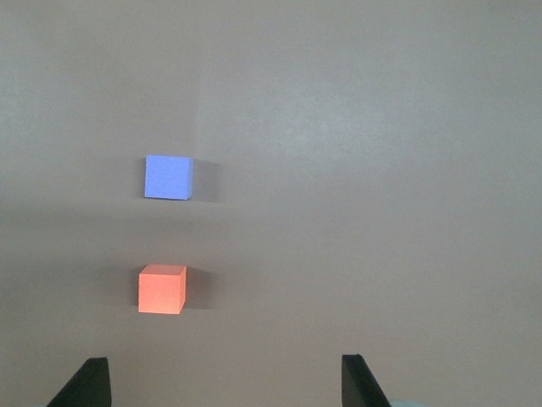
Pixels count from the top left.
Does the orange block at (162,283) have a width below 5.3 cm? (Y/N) N
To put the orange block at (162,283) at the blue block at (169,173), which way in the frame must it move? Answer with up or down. up
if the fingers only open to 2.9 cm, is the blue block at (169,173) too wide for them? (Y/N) Y
